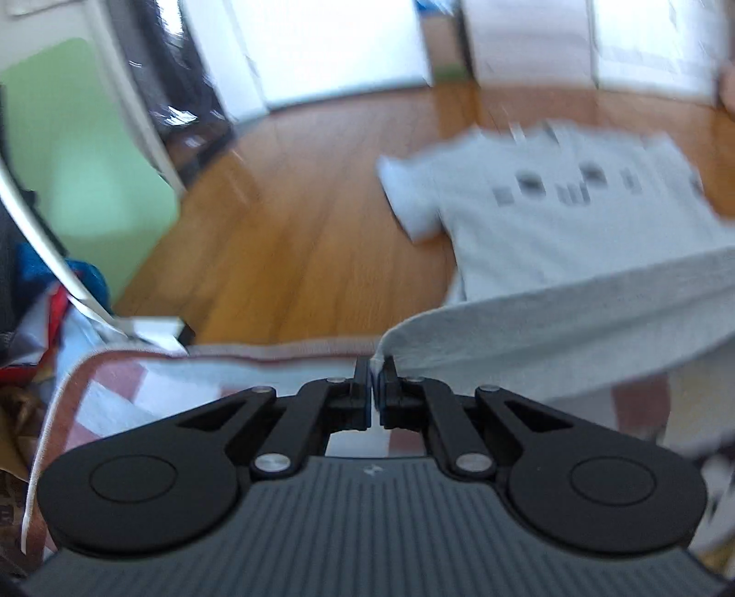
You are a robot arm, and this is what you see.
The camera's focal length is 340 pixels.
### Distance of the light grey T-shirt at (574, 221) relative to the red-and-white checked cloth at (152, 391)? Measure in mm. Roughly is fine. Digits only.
540

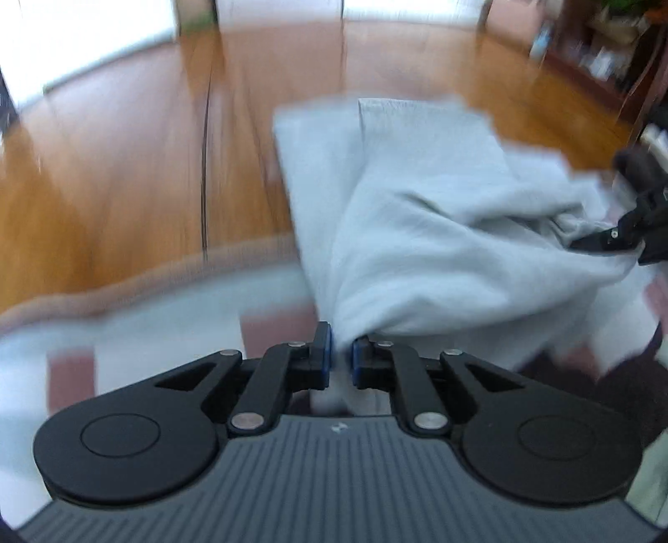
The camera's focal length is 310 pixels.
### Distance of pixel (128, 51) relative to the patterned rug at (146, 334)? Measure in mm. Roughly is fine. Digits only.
1310

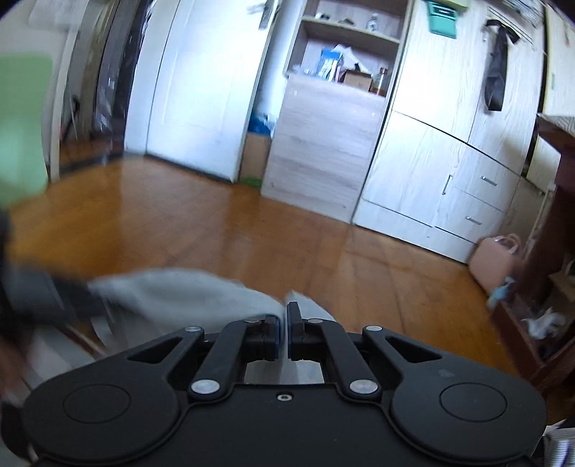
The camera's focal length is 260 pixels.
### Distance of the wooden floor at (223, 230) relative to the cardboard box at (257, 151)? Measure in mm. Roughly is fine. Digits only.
697

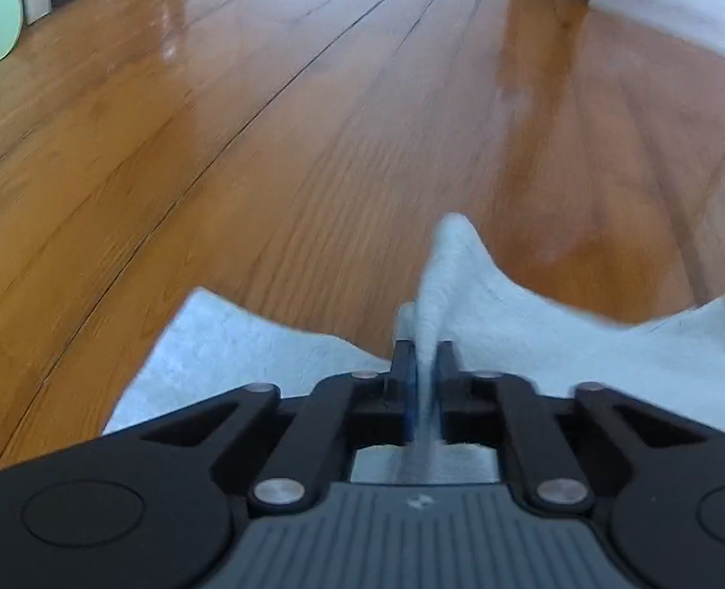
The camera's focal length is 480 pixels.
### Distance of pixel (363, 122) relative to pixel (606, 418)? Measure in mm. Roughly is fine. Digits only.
316

